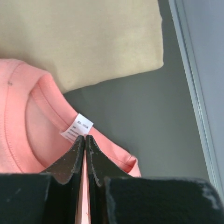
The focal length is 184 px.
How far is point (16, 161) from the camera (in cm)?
18.9
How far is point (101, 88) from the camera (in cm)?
21.1
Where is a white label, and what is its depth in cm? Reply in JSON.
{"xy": [76, 127], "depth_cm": 19.5}
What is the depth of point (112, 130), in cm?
22.3
